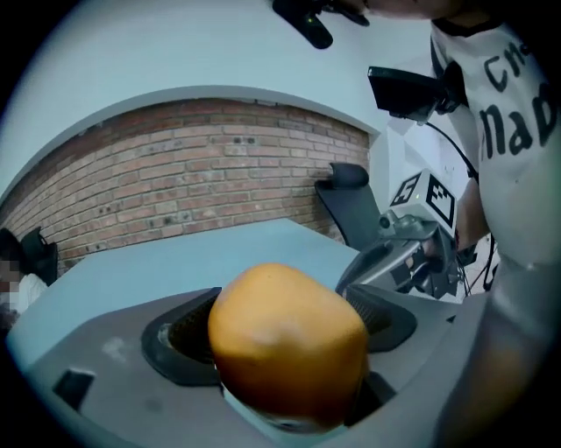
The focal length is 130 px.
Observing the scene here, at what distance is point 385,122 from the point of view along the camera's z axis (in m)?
0.786

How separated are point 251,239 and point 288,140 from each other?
0.595m

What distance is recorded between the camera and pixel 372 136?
93.4 cm

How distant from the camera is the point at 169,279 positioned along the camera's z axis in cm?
25.3

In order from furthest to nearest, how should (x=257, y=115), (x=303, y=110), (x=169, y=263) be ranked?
(x=303, y=110)
(x=257, y=115)
(x=169, y=263)

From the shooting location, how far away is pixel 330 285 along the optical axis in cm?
23.9

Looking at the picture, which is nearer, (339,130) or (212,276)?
(212,276)

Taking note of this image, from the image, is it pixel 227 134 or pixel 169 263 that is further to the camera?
pixel 227 134

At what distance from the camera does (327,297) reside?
0.240ft

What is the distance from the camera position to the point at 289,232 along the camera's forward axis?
1.784 feet

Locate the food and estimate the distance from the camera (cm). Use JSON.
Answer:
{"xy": [286, 337], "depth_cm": 5.4}

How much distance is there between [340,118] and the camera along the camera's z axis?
28.41 inches

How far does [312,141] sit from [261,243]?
715mm

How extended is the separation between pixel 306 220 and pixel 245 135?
2.014 feet

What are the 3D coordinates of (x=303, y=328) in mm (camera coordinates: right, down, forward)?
(10, 53, 56)

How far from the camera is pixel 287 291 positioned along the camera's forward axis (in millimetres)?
72

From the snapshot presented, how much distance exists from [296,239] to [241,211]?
35.2 cm

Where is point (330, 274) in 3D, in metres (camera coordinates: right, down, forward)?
(0.103, 0.112, 0.274)
